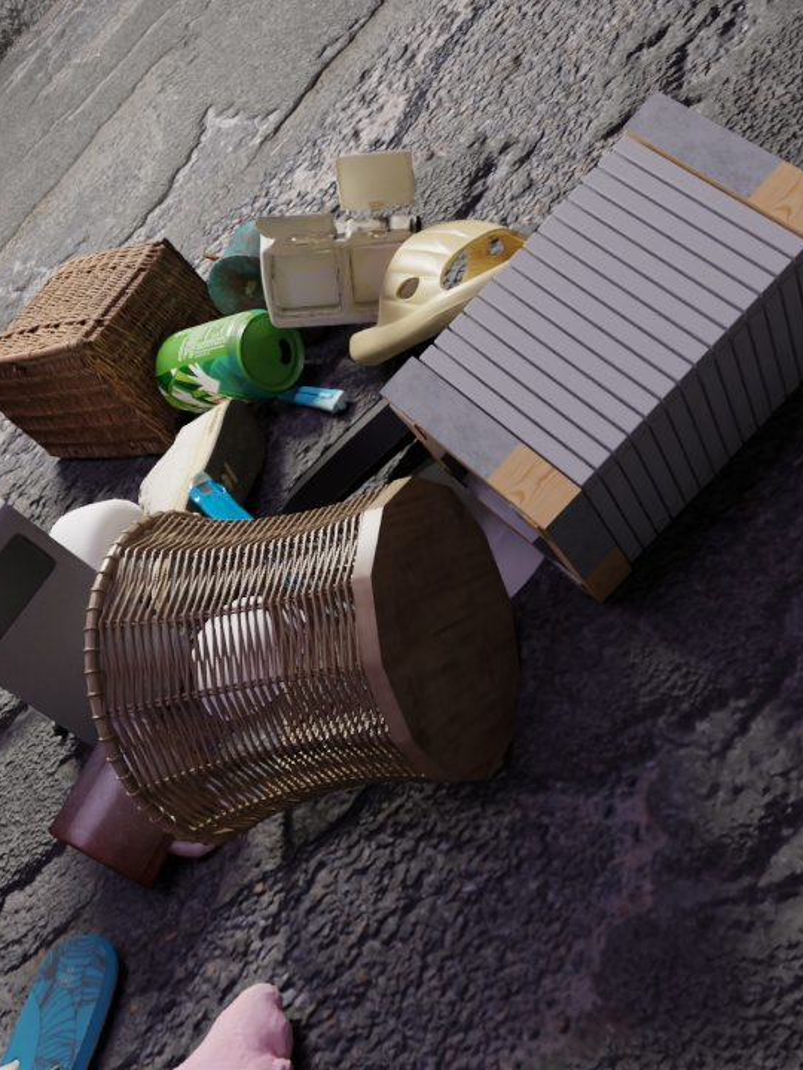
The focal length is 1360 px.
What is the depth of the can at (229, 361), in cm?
129.4
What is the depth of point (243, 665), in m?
1.06
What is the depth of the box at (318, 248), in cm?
115.4
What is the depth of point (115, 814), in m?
0.96
